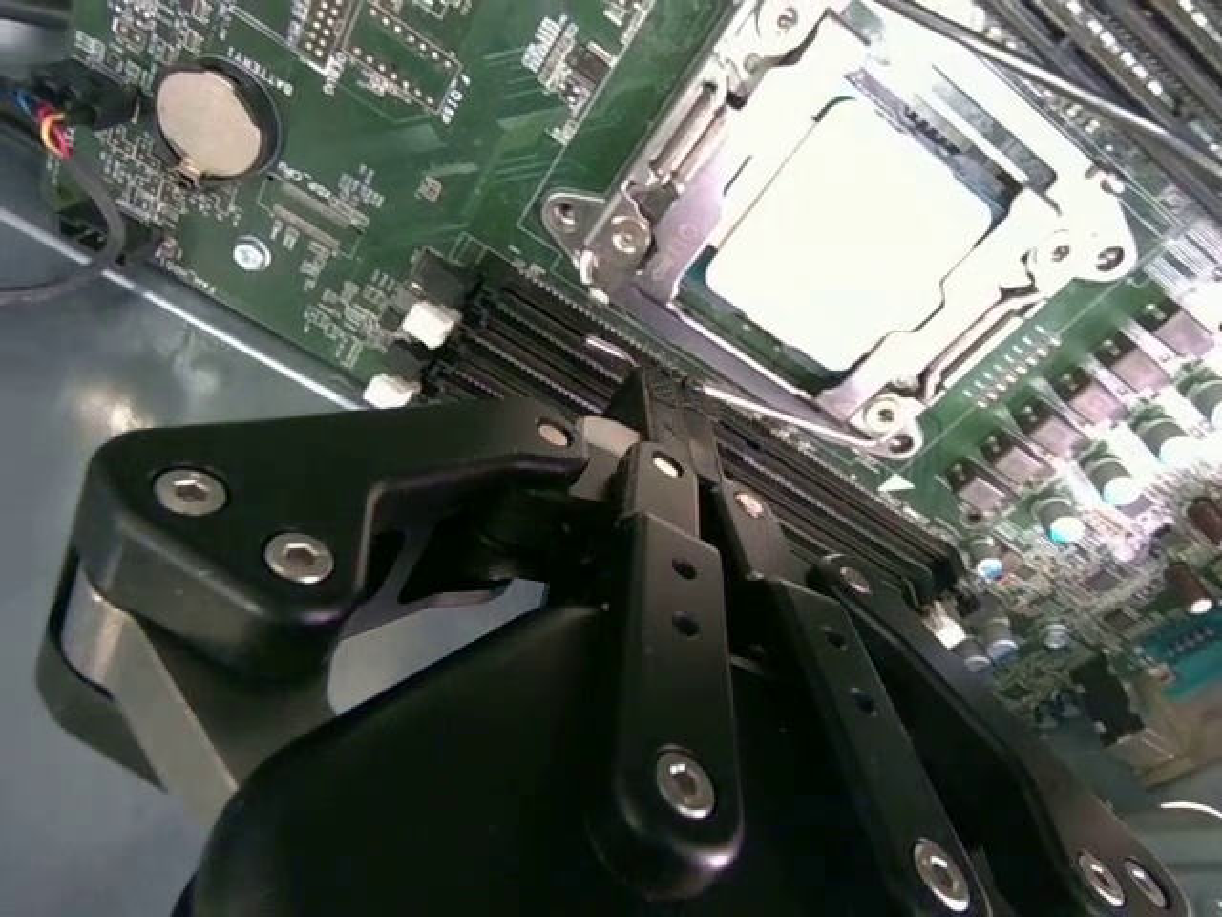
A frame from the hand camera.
Q1. Looking at the coin battery, how wide is it?
A1. 2.3 centimetres

Q2. Quick one: the cpu cover or the thin silvery locking lever, which is farther out from the camera?
A2. the thin silvery locking lever

